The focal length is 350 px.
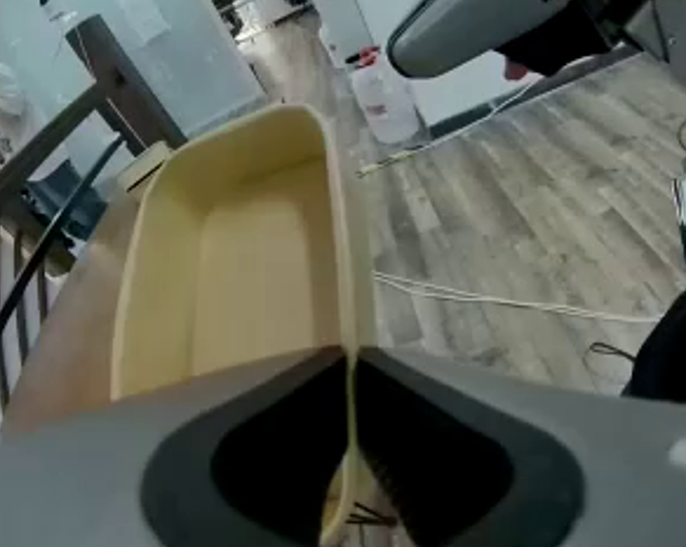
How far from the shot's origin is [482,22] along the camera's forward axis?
0.11 metres

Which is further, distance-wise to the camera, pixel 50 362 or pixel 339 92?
pixel 339 92

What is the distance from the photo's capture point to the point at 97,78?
1.22m

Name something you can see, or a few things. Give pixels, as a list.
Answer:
- container (219,259)

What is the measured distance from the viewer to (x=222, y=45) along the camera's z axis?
2.64 metres

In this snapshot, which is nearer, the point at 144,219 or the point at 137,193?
the point at 144,219

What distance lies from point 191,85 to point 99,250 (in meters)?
2.86

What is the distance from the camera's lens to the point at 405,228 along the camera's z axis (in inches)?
56.60

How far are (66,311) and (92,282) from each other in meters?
0.08

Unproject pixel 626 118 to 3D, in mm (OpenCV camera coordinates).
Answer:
(1263, -602, 1205)

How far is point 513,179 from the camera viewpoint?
1.33 metres

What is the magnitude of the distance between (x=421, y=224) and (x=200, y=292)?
4.298 feet

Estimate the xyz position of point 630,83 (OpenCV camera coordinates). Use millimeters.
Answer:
(1443, -839, 1278)

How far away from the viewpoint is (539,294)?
3.447ft

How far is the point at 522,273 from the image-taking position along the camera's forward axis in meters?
1.11

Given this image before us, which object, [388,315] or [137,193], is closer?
[137,193]

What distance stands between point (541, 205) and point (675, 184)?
1.674ft

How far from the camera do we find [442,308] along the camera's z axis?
3.863 ft
